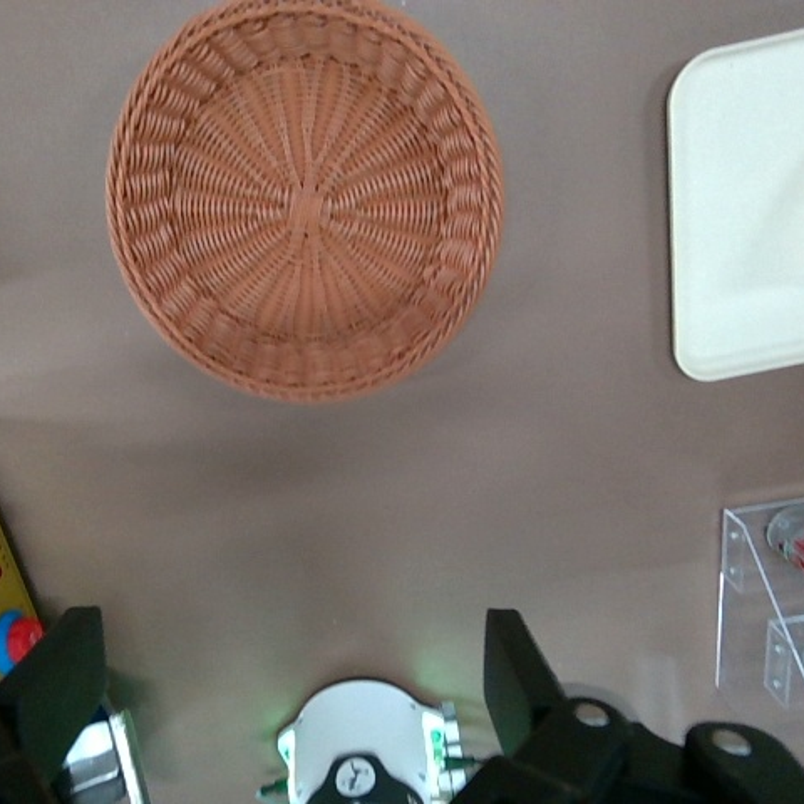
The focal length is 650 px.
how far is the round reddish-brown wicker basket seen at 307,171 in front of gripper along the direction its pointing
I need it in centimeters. Approx. 37.9 centimeters.
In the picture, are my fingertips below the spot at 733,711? No.
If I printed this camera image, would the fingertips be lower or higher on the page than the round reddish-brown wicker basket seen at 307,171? Lower.
